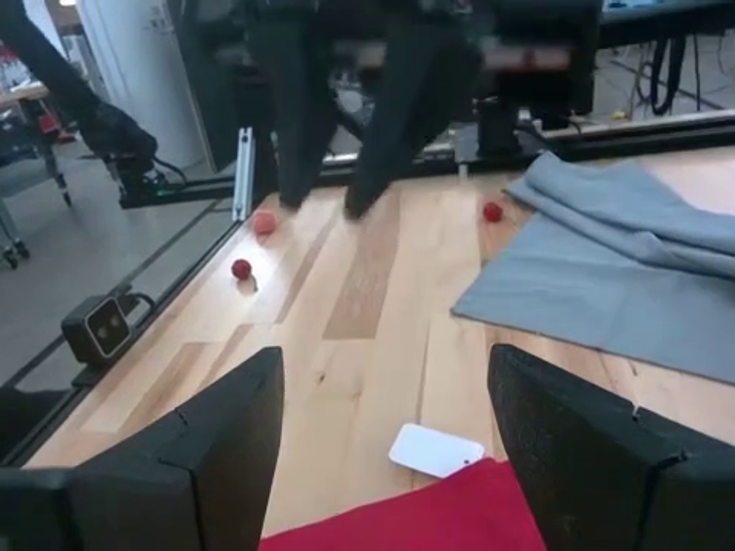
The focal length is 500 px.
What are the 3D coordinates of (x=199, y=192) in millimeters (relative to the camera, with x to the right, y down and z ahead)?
(-287, -142, 832)

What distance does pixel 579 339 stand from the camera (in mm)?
371

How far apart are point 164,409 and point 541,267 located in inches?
13.70

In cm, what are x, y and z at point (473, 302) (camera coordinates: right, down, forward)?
(9.1, 2.3, 43.5)

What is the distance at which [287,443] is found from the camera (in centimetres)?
32.1

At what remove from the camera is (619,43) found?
1.037 metres

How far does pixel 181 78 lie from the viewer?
3.772m

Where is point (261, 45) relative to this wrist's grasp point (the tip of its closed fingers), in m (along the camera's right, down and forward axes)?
(-0.052, -0.122, 0.109)

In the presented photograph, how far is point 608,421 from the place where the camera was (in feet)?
0.232

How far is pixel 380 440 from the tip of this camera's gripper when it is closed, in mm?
221

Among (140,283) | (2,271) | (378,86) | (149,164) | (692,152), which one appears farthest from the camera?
(2,271)

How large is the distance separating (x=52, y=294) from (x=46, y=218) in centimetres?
173.1

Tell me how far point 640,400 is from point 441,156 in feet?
1.687

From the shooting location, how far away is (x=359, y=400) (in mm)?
347

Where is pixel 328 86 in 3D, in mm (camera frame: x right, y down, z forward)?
(-17, -82, 215)

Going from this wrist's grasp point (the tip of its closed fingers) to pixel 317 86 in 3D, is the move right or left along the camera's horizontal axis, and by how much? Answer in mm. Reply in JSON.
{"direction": "left", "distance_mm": 26}

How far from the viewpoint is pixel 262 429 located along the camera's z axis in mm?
84

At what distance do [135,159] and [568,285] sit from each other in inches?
28.17

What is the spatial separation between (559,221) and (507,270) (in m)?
0.114

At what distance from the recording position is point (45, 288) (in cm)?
268.4

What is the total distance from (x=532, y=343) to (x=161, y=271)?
17.51 inches

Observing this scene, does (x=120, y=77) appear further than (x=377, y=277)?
Yes

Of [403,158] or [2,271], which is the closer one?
[403,158]

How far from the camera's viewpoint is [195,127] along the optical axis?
13.035 feet

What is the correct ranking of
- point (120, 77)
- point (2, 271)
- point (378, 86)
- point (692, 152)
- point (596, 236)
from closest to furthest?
point (378, 86) → point (596, 236) → point (692, 152) → point (2, 271) → point (120, 77)

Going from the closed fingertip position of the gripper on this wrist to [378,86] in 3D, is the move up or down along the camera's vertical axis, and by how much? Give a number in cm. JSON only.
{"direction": "up", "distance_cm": 9.6}
